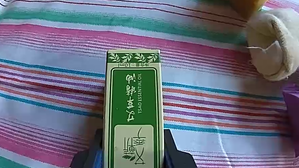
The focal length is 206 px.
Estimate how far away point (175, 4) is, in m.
0.181
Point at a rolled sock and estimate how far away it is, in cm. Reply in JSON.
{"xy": [279, 43], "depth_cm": 11.9}
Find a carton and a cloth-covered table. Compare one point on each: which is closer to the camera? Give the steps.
Carton: pixel (134, 110), depth: about 10.4 cm
Cloth-covered table: pixel (57, 7), depth: about 18.0 cm
Depths: 10.4 < 18.0
Answer: carton
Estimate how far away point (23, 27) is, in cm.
17.1
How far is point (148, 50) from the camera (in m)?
0.116
